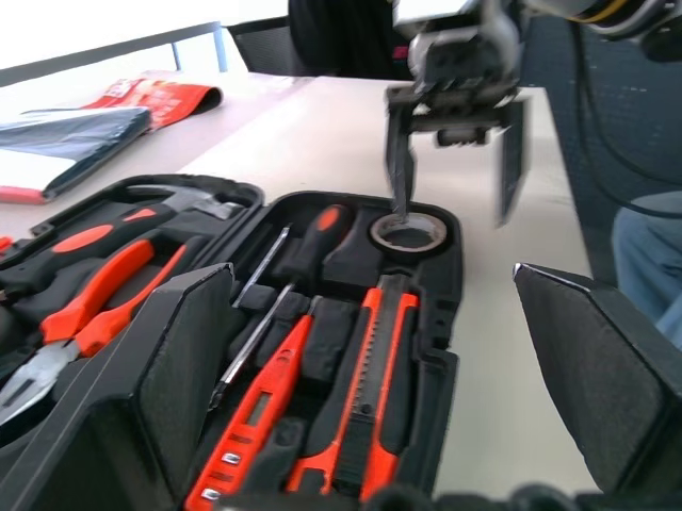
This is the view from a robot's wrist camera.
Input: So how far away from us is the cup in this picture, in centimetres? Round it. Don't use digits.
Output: No cup visible
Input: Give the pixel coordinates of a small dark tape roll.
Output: (408, 231)
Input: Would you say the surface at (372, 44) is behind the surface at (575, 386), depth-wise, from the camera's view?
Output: Yes
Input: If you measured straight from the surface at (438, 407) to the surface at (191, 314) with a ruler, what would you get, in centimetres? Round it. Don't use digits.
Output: Thirteen centimetres
